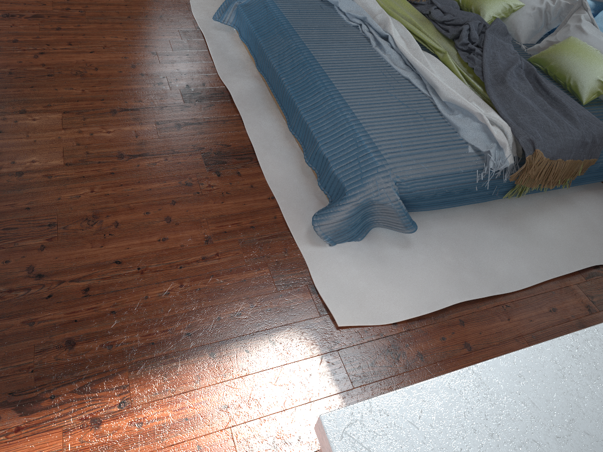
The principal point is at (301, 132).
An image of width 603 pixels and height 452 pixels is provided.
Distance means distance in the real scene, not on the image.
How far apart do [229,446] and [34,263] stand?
3.01ft

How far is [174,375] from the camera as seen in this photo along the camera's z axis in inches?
62.3

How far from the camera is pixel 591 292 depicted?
2.16 meters

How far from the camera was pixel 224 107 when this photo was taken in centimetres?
272

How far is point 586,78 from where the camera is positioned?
2.80 meters

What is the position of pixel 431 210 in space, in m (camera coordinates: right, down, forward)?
(0.57, 0.34, 2.26)

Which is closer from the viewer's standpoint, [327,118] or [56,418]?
[56,418]

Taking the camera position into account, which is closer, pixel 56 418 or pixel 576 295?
pixel 56 418

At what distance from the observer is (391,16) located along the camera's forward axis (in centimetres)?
315

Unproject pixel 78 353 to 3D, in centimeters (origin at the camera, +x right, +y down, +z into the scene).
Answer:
(-69, 68, 158)

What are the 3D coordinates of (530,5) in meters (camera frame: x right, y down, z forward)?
(1.51, -0.84, 3.40)

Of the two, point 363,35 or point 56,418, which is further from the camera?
point 363,35

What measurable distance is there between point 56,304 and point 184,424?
59 cm

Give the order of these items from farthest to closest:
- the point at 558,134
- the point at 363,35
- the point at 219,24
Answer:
the point at 219,24 > the point at 363,35 > the point at 558,134

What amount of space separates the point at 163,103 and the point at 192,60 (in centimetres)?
47

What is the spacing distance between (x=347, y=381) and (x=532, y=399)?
0.99m

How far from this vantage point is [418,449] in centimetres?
69

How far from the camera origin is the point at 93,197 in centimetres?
208

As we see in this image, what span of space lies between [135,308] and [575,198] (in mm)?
2154

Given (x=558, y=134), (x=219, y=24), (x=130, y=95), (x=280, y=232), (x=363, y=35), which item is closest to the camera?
(x=280, y=232)

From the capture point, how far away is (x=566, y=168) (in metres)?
2.38

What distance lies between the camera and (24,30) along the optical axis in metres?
2.97

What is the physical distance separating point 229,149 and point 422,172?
0.91 m
